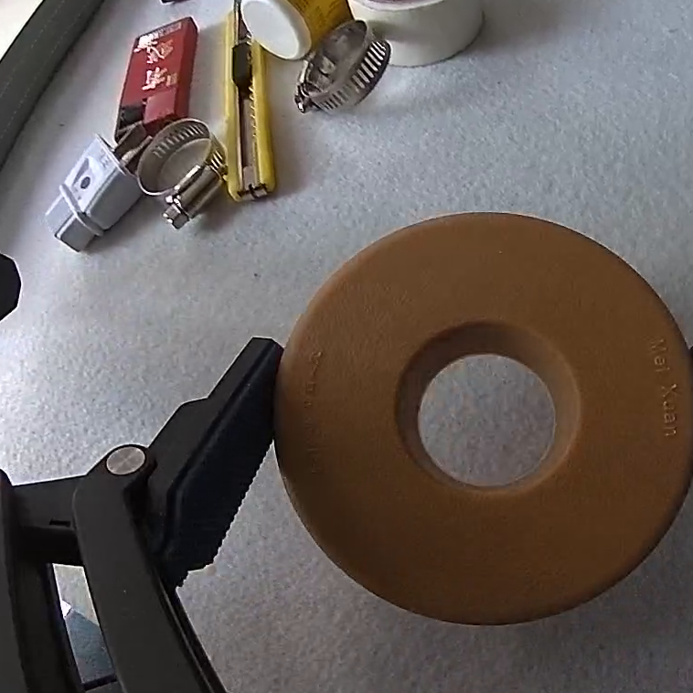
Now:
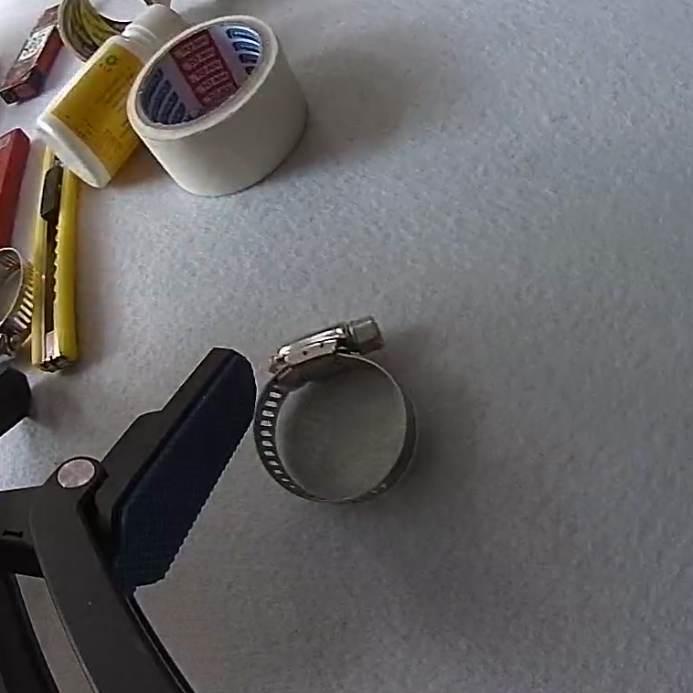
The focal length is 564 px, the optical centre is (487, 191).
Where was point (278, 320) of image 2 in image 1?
[481, 147]
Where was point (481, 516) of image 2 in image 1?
[649, 279]
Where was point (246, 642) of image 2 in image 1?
[454, 402]
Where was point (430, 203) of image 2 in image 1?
[590, 76]
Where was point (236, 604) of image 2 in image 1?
[446, 369]
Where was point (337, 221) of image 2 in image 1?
[521, 85]
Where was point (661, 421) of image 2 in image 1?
out of view
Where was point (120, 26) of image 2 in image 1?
out of view
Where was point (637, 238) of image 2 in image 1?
out of view
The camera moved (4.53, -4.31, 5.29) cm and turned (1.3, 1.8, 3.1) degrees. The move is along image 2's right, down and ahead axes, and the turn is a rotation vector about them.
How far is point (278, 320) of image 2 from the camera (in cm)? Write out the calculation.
Same point in image 1: (481, 147)
Lens distortion: too large to triangulate
Depth: about 13.6 cm
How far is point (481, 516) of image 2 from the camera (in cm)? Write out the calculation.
Same point in image 1: (649, 279)
Lens distortion: too large to triangulate
Depth: about 10.8 cm
